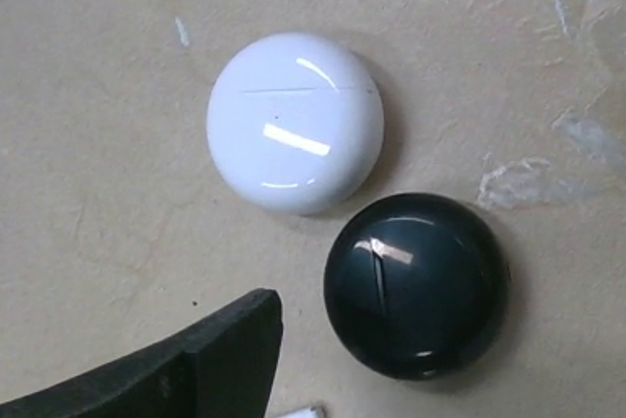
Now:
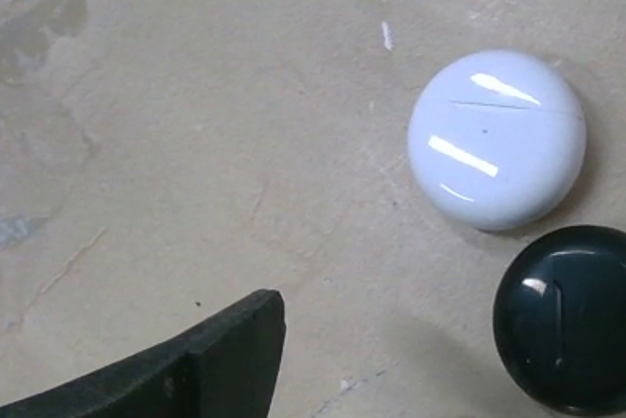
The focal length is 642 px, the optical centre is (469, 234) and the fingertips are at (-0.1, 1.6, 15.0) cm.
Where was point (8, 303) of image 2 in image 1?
out of view
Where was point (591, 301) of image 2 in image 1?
[413, 267]
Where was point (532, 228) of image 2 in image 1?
[348, 205]
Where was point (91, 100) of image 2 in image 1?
out of view
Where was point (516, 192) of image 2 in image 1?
[323, 173]
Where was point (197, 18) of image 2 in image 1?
out of view
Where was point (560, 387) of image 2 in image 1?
[398, 356]
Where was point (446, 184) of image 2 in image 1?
[255, 174]
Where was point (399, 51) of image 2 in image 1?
[196, 46]
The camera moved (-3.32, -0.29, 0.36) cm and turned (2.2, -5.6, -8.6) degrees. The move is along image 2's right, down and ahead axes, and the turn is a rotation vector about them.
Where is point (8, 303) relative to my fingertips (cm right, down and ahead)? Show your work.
Match in image 1: out of view, so can't triangulate
Depth by eye ≈ 23.1 cm
Right of the camera ≈ -16.9 cm
Down from the camera ≈ 2.5 cm
Offset = (right, down, depth) - fingertips = (-16.9, 2.5, 23.1) - (-0.1, 1.6, 15.0) = (-16.8, 0.9, 8.1) cm
Would the fingertips close on that exact spot? no
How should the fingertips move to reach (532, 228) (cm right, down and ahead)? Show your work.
Match in image 1: (348, 205)
Lens distortion: small
Without the rotation = (348, 205) rotated by (-2.2, 5.6, 8.6) degrees = (416, 217)
Shift in x = 416 - 532 = -116 px
Pixels from centre = 416 - 469 = -53 px
Depth = (focal length × move right - pixels from centre × move ahead) / shift = (642 × (-3.32) - (-53) × 0.36) / (-116) = (-2131.44 - (-19.08)) / (-116) = -2112.36 / (-116) = 18.2 cm
Right of the camera = (x - centre x) × depth / focal length = (532 - 469) × 18.2 / 642 = 1.8 cm
Down from the camera = (y - centre y) × depth / focal length = (228 - 234) × 18.2 / 642 = -0.2 cm
Offset = (right, down, depth) - fingertips = (1.8, -0.2, 18.2) - (-0.1, 1.6, 15.0) = (1.9, -1.8, 3.2) cm
Would the fingertips close on that exact spot? no
